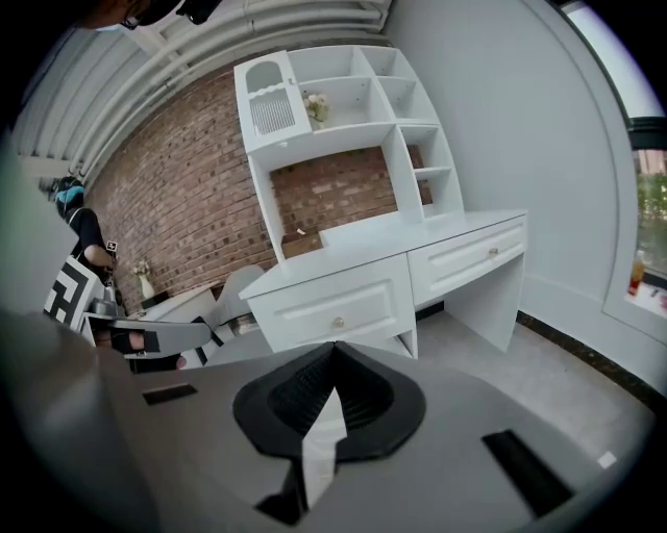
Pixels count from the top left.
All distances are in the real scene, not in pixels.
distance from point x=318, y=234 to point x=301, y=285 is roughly 0.432 m
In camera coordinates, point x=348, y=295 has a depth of 0.357 m.
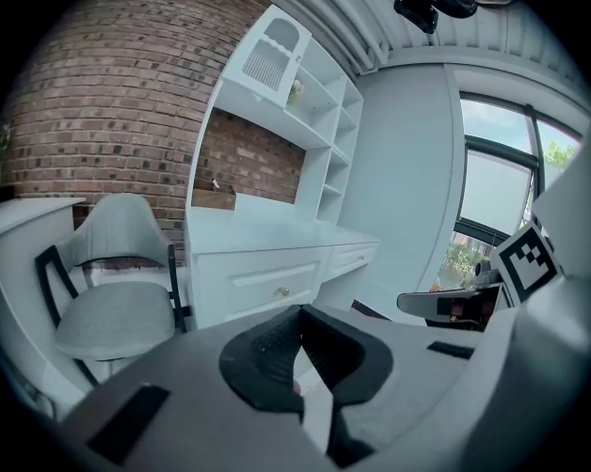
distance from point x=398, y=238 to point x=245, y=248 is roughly 1.214 m
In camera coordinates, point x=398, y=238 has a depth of 1.020 m.
